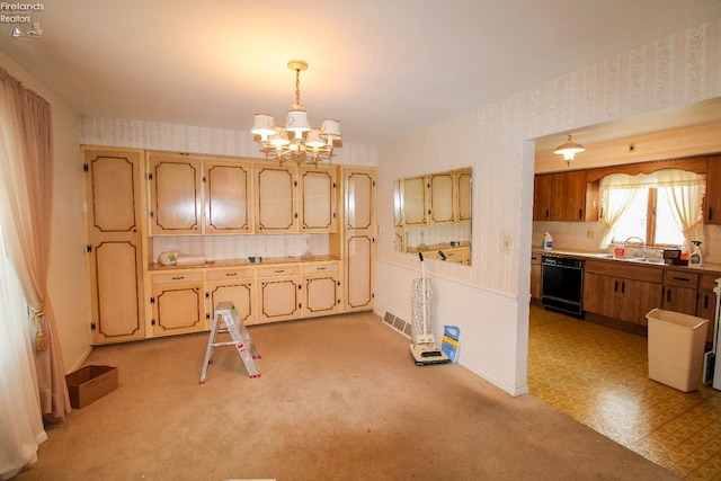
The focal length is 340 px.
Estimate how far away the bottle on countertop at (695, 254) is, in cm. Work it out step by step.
Opposite edges: (697, 240), (695, 265)
Real size: about 30.3 cm
Apparent size = sqrt((697 - 695)^2 + (265 - 240)^2) = 25 px
Distance from the camera = focal length * real size / apparent size = 340 * 30.3 / 25 = 412.1 cm
